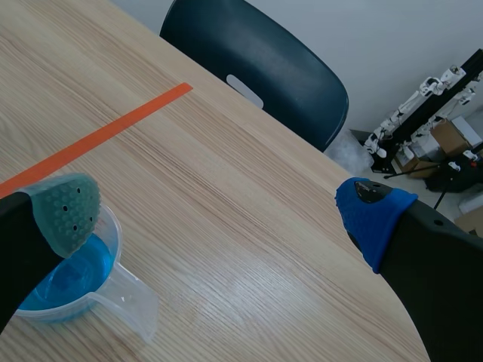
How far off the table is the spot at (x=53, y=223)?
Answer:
22.3 centimetres
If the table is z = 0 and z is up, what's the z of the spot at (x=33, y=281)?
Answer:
21.3 centimetres
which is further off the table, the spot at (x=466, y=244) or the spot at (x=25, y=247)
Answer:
The spot at (x=466, y=244)
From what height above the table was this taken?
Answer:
31.7 centimetres
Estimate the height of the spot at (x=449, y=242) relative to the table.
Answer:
27.3 centimetres
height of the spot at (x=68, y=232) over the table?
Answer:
21.7 centimetres
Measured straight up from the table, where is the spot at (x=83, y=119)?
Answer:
0.0 centimetres
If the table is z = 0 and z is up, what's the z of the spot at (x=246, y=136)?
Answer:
0.0 centimetres
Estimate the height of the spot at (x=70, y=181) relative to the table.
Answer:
22.8 centimetres
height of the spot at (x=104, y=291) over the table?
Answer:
7.9 centimetres
